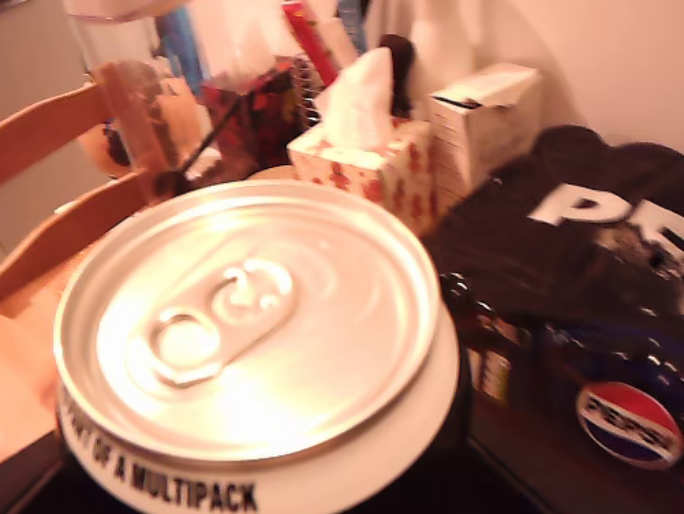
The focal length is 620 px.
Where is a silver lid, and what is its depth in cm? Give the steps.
Location: (247, 319)
Endpoints: (56, 321), (436, 321)
Apparent span = 436 - 56 = 380 px
True span ~ 5.0 cm
Depth = focal length * true span / apparent span = 620 * 5.0 / 380 = 8.2 cm
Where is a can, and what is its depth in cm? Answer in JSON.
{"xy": [265, 397], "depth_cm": 7.0}
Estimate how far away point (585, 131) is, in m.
0.559
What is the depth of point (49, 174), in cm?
193.9
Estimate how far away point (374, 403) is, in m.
0.069
